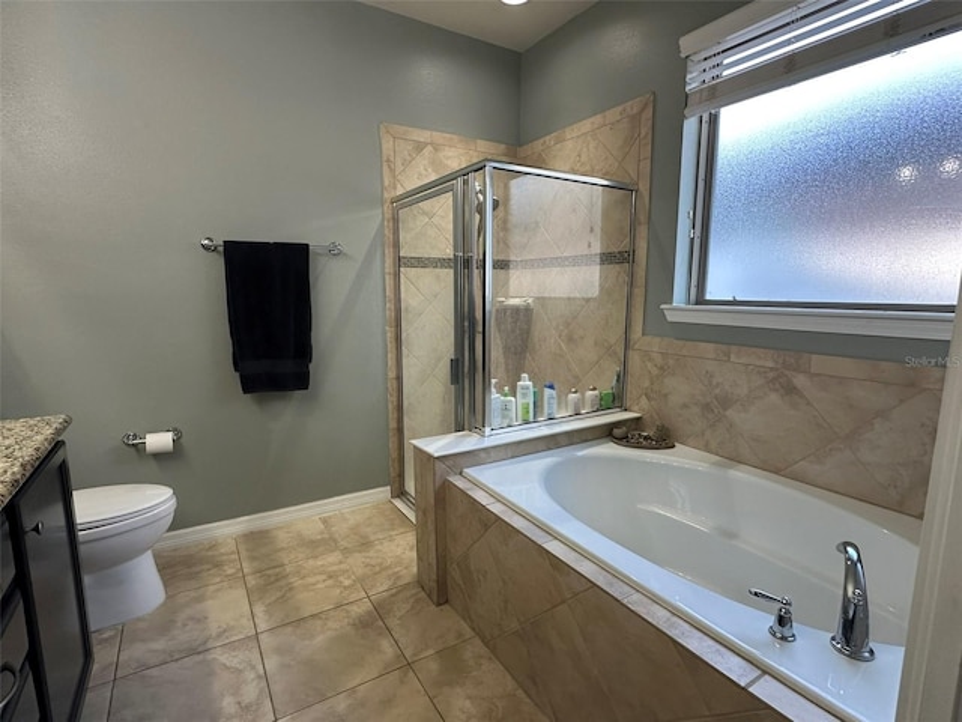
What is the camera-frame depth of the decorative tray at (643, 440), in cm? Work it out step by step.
Edge pixels: (611, 436), (675, 445)
True size parallel to the image plane ≈ 29.0 cm
Apparent size = √((675 − 611)² + (445 − 436)²) = 65 px
Focal length ≈ 480 px
Depth = focal length × true size / apparent size = 480 × 29.0 / 65 = 214.2 cm
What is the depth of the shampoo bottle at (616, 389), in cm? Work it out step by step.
Edge pixels: (617, 368), (616, 406)
True size parallel to the image plane ≈ 18.6 cm
Apparent size = √((617 − 616)² + (406 − 368)²) = 38 px
Depth = focal length × true size / apparent size = 480 × 18.6 / 38 = 234.9 cm
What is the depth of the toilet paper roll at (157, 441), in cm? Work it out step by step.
Edge pixels: (144, 442), (174, 442)
True size parallel to the image plane ≈ 13.2 cm
Apparent size = 174 − 144 = 30 px
Depth = focal length × true size / apparent size = 480 × 13.2 / 30 = 211.2 cm
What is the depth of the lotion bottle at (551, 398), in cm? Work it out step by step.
Edge pixels: (550, 381), (551, 419)
True size parallel to the image plane ≈ 17.6 cm
Apparent size = √((551 − 550)² + (419 − 381)²) = 38 px
Depth = focal length × true size / apparent size = 480 × 17.6 / 38 = 222.3 cm
